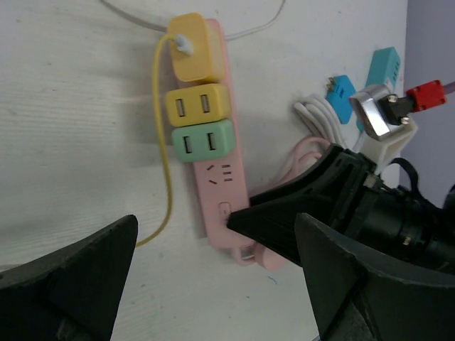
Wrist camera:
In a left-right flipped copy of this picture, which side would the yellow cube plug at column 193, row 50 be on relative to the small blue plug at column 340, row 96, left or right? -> Right
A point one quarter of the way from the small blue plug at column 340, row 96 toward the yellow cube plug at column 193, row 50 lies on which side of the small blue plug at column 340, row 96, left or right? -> Left
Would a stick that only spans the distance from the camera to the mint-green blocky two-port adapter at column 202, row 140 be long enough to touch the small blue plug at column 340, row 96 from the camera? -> No
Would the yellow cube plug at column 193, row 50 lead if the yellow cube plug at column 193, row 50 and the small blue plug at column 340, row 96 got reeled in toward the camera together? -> Yes
